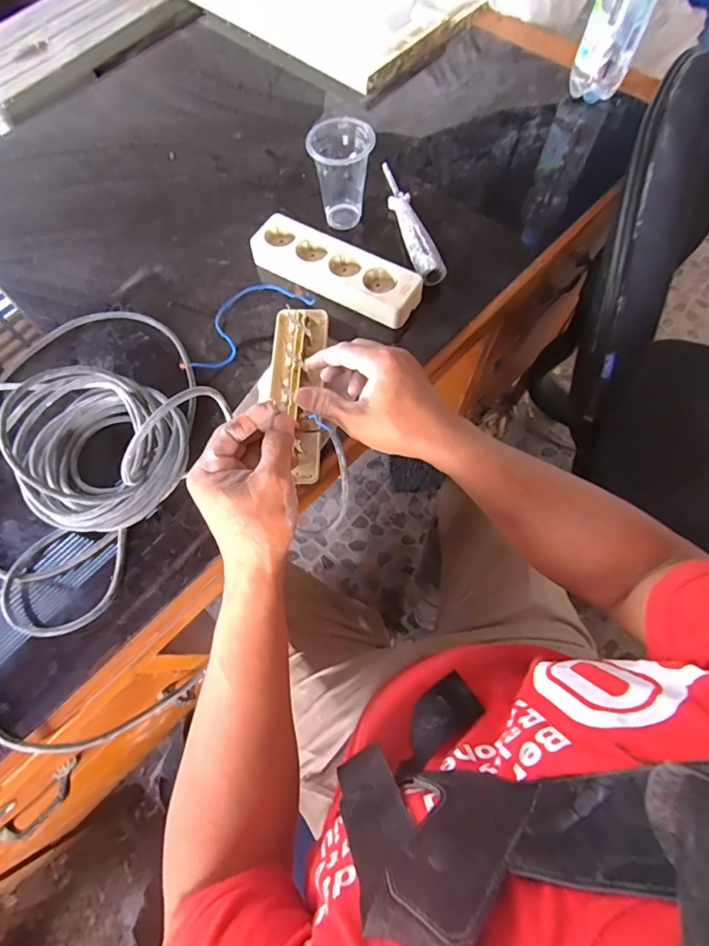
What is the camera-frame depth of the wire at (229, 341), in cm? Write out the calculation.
Opposite edges: (191, 367), (298, 292)
True size across the line of sight ~ 14.5 cm
Size in the image = sqrt((298 - 191)**2 + (367 - 292)**2) = 131 px
Focal length ~ 460 px
Depth = focal length * true size / size in the image = 460 * 14.5 / 131 = 50.9 cm
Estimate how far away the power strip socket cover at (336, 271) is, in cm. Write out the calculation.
Opposite edges: (255, 233), (417, 307)
True size across the line of sight ~ 20.2 cm
Size in the image = sqrt((417 - 255)**2 + (307 - 233)**2) = 178 px
Depth = focal length * true size / size in the image = 460 * 20.2 / 178 = 52.2 cm
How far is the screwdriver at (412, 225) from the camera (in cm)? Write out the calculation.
Opposite edges: (383, 161), (439, 284)
True size across the line of sight ~ 16.1 cm
Size in the image = sqrt((439 - 383)**2 + (284 - 161)**2) = 135 px
Depth = focal length * true size / size in the image = 460 * 16.1 / 135 = 54.9 cm
